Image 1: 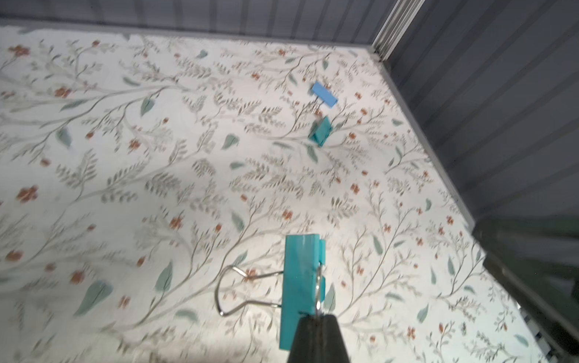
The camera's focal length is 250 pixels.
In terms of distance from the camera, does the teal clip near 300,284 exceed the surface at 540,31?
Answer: no
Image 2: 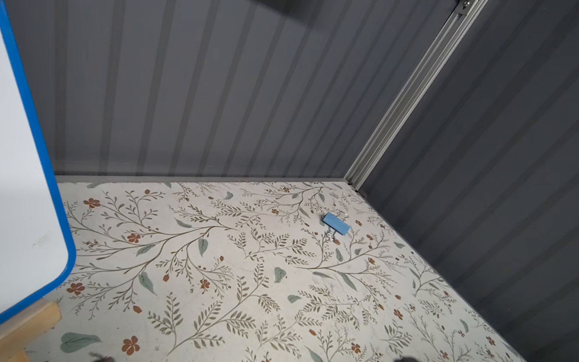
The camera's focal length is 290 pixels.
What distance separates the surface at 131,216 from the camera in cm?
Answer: ~36.6cm
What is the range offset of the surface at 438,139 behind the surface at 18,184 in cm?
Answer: ~57.9cm
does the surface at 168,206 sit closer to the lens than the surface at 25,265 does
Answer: no
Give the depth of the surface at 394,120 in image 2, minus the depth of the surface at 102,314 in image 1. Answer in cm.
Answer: 53.3cm
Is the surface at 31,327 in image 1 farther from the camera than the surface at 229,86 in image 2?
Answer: no
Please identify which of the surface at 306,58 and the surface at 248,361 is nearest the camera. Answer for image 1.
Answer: the surface at 248,361
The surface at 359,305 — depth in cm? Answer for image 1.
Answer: ~32.1cm
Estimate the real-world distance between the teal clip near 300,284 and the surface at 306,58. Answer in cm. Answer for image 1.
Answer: ~48.7cm
